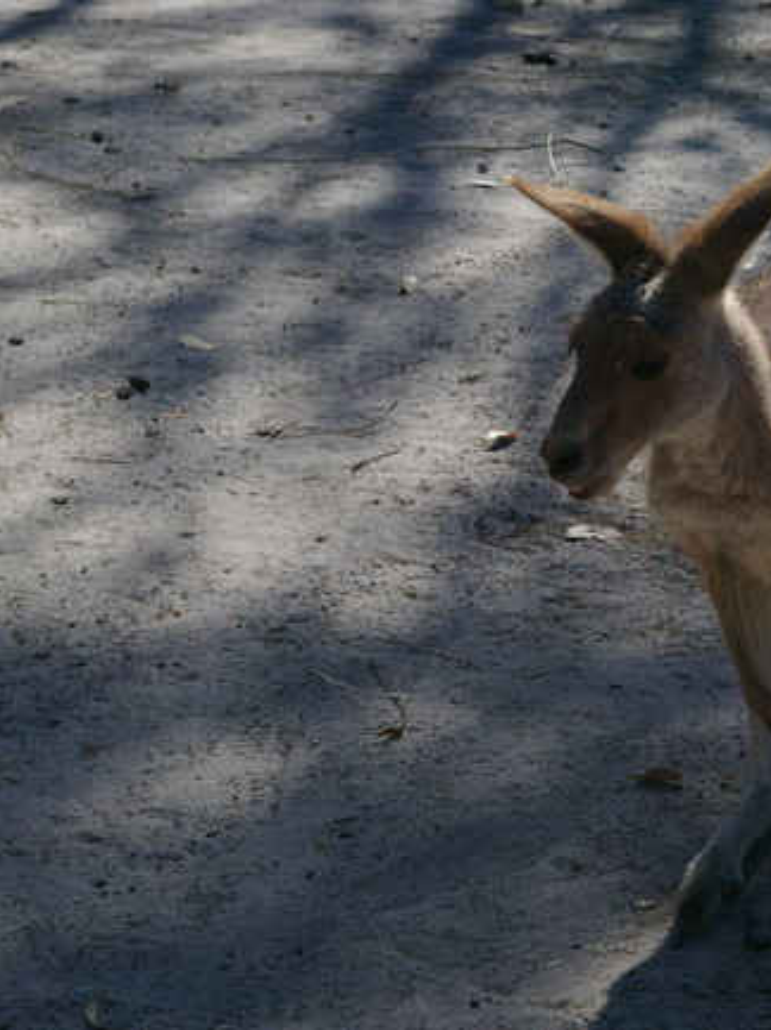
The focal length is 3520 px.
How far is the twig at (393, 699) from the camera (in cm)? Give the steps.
Edge pixels: (313, 668), (393, 740)
Real span ~ 9.1 cm
Apparent span = sqrt((393 - 313)**2 + (740 - 668)**2) = 108 px
Depth = focal length * real span / apparent span = 3520 * 9.1 / 108 = 296.6 cm
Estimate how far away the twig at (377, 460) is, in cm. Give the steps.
Edge pixels: (348, 471), (399, 447)
Real span ~ 5.5 cm
Apparent span = sqrt((399 - 348)**2 + (471 - 447)**2) = 56 px
Depth = focal length * real span / apparent span = 3520 * 5.5 / 56 = 345.7 cm
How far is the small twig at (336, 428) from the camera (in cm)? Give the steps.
Edge pixels: (254, 436), (398, 407)
Real span ~ 14.6 cm
Apparent span = sqrt((398 - 254)**2 + (436 - 407)**2) = 147 px
Depth = focal length * real span / apparent span = 3520 * 14.6 / 147 = 349.6 cm
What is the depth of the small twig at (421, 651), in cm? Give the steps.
Edge pixels: (379, 636), (483, 668)
Real span ~ 9.4 cm
Apparent span = sqrt((483 - 379)**2 + (668 - 636)**2) = 109 px
Depth = focal length * real span / apparent span = 3520 * 9.4 / 109 = 303.6 cm
